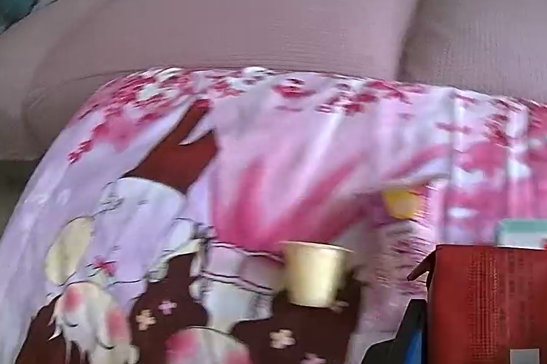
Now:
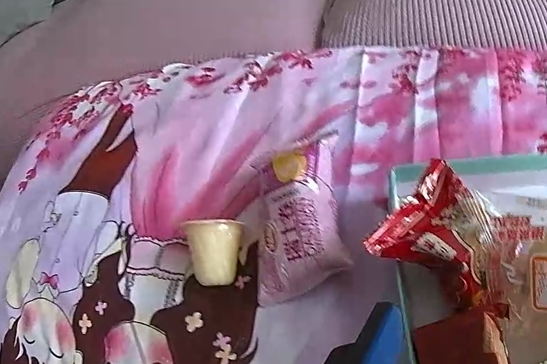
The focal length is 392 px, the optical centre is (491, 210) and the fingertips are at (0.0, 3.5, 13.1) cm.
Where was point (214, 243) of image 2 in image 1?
[317, 266]
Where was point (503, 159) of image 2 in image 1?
out of view
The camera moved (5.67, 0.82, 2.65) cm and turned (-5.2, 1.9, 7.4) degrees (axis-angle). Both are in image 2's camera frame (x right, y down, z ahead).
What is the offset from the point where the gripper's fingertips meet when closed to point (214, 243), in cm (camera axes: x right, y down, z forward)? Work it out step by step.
Match in image 1: (317, 266)
Lens distortion: too large to triangulate
Depth by eye ≈ 18.3 cm
Right of the camera ≈ -15.9 cm
Down from the camera ≈ 1.9 cm
Offset = (right, down, depth) - fingertips = (-15.9, 1.9, 18.3) - (0.0, 3.5, 13.1) = (-15.9, -1.6, 5.2) cm
If I closed now, would that point be between the fingertips? no
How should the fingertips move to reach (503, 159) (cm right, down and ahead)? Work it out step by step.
Match in image 1: out of view, so can't triangulate
Depth by eye ≈ 25.0 cm
Right of the camera = (x - centre x) · depth / focal length = (503 - 491) · 25.0 / 392 = 0.8 cm
Down from the camera = (y - centre y) · depth / focal length = (159 - 210) · 25.0 / 392 = -3.3 cm
Offset = (right, down, depth) - fingertips = (0.8, -3.3, 25.0) - (0.0, 3.5, 13.1) = (0.8, -6.8, 11.9) cm
If I closed now, would that point be between the fingertips? no
